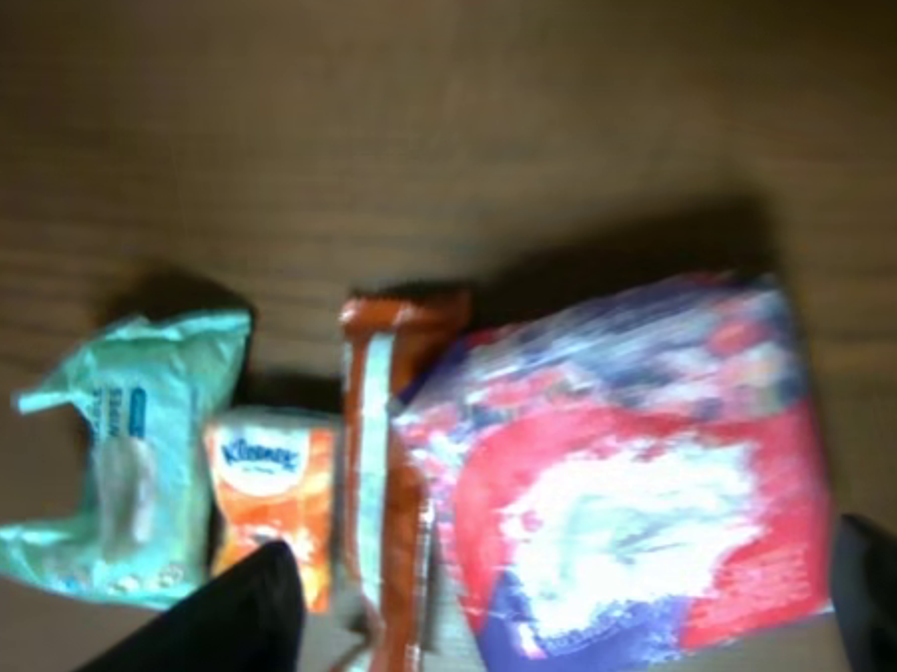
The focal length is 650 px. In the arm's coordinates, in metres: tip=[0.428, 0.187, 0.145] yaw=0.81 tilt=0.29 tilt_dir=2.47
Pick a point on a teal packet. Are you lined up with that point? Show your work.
Teal packet: at (146, 379)
Spot straight below the gripper: (557, 413)
Offset right in the image ≈ -0.144 m
Offset up in the image ≈ 0.004 m
Image right, in the arm's axes = (cos(yaw), sin(yaw)) = (cos(0.81), sin(0.81)) = (0.689, 0.724)
Image up, in the arm's axes = (-sin(yaw), cos(yaw)) = (-0.724, 0.689)
Move = offset right * image right + offset up * image up = -0.144 * (0.689, 0.724) + 0.004 * (-0.724, 0.689) = (-0.102, -0.101) m
Goal = tip + move = (0.428, 0.187) + (-0.102, -0.101) = (0.326, 0.086) m
Length of the move = sqrt((-0.102)^2 + (-0.101)^2) = 0.144 m
Lined up (within 0.02 m)? 0.144 >= 0.02, so no
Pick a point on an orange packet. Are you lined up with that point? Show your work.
Orange packet: at (399, 328)
Spot straight below the gripper: (557, 413)
Offset right in the image ≈ -0.059 m
Offset up in the image ≈ 0.020 m
Image right, in the arm's axes = (cos(yaw), sin(yaw)) = (cos(0.81), sin(0.81)) = (0.689, 0.724)
Image up, in the arm's axes = (-sin(yaw), cos(yaw)) = (-0.724, 0.689)
Move = offset right * image right + offset up * image up = -0.059 * (0.689, 0.724) + 0.020 * (-0.724, 0.689) = (-0.055, -0.029) m
Goal = tip + move = (0.428, 0.187) + (-0.055, -0.029) = (0.373, 0.158) m
Length of the move = sqrt((-0.055)^2 + (-0.029)^2) = 0.062 m
Lined up (within 0.02 m)? 0.062 >= 0.02, so no
